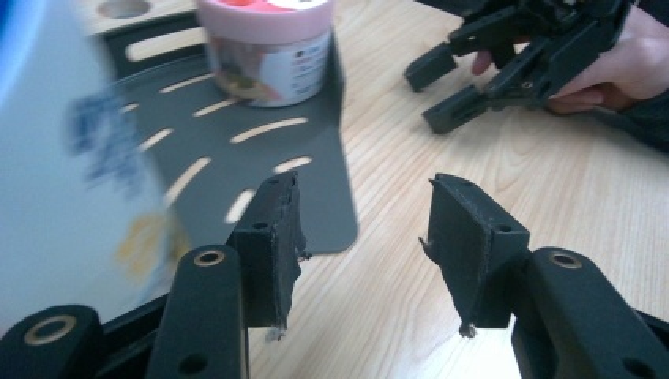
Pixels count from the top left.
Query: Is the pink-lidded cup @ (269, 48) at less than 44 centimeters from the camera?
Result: yes
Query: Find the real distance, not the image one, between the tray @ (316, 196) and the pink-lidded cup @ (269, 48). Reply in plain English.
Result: 10.0 centimeters
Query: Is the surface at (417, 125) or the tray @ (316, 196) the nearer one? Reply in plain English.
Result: The tray @ (316, 196) is in front.
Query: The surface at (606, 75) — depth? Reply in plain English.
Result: It's 22.8 centimeters away.
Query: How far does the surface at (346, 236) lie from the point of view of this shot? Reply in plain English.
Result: The camera is 19.1 centimeters from the surface at (346, 236).
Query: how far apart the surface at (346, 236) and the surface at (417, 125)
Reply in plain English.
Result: Around 11.9 centimeters.
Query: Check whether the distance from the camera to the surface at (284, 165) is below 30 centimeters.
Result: yes
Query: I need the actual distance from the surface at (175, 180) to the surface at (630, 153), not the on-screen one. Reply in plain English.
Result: Approximately 33.4 centimeters.
